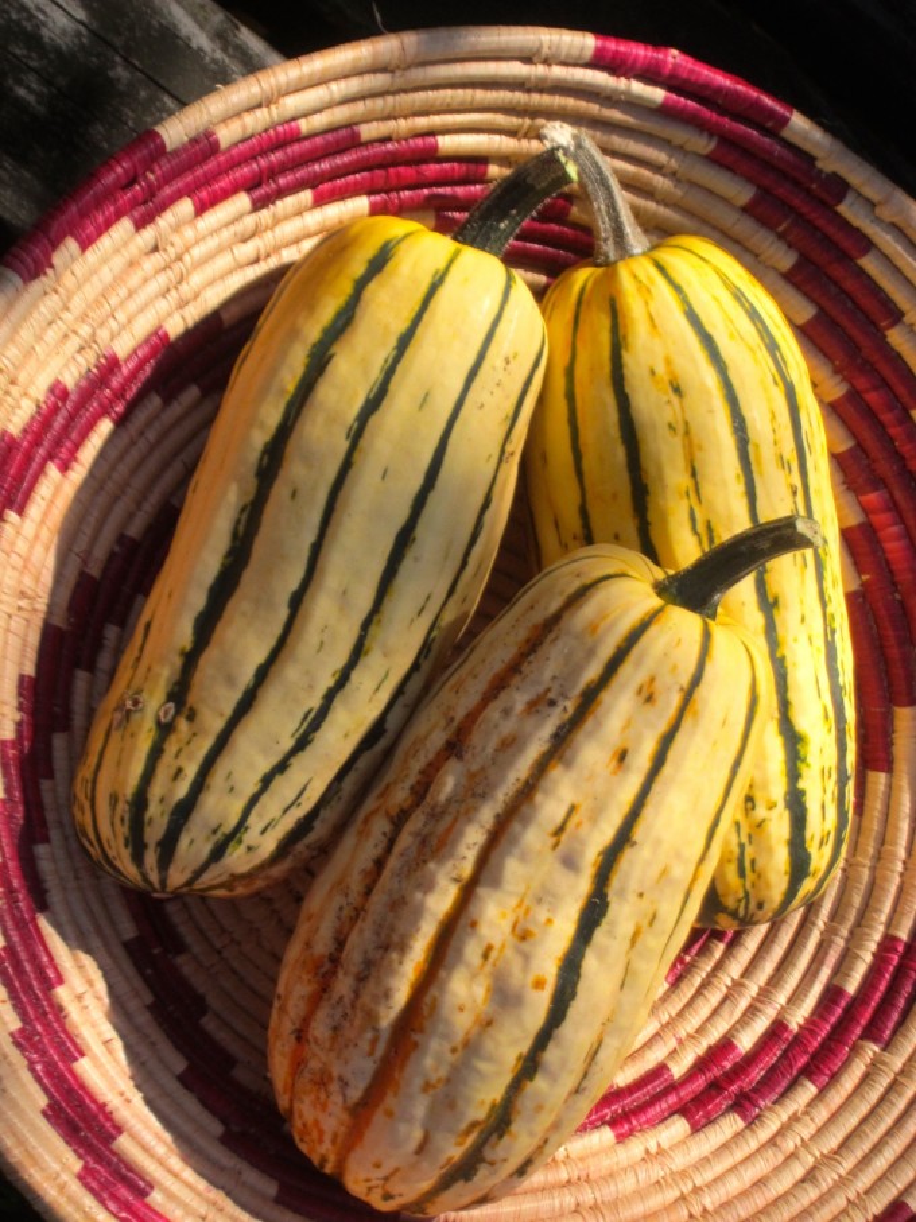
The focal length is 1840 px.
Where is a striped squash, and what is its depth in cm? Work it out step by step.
Position in the image: (693, 478)
Opposite edges: (585, 139), (822, 888)
Size in pixels = √((822 − 585)² + (888 − 139)²) = 786 px
True size ≈ 20.4 cm
Distance = focal length × true size ÷ size in pixels = 1840 × 20.4 ÷ 786 = 47.8 cm
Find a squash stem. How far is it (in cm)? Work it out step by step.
Position in the image: (736, 562)
Opposite edges: (664, 600), (815, 522)
Size in pixels = √((815 − 664)² + (600 − 522)²) = 170 px
True size ≈ 4.1 cm
Distance = focal length × true size ÷ size in pixels = 1840 × 4.1 ÷ 170 = 44.4 cm
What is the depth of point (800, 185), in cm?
54.7
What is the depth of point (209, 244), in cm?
48.3
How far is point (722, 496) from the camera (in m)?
0.475
